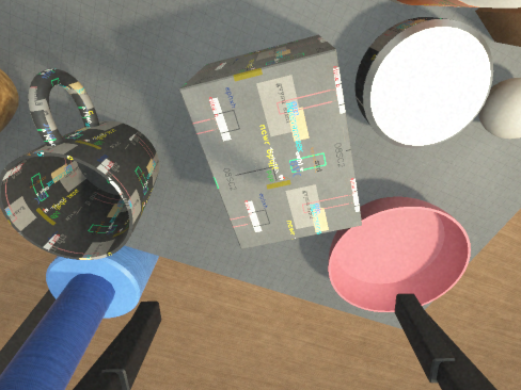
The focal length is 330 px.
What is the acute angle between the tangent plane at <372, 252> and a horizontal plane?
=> 0 degrees.
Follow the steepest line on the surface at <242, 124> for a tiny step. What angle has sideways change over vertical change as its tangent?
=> 90 degrees.
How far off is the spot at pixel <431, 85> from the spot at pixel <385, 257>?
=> 17 centimetres.
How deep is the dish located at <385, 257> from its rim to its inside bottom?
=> 3 centimetres.
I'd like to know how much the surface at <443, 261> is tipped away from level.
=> 68 degrees.
